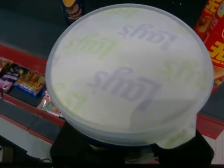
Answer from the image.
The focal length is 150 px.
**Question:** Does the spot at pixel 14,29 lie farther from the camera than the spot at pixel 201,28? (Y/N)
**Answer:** Y.

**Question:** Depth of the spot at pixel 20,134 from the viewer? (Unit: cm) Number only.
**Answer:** 114

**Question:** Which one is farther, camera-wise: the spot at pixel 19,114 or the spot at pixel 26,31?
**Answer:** spot at pixel 19,114

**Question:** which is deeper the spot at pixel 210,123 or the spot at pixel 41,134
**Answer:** spot at pixel 41,134

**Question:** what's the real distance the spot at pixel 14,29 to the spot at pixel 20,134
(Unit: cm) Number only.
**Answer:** 95

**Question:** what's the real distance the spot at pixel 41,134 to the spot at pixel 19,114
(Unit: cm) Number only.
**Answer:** 26

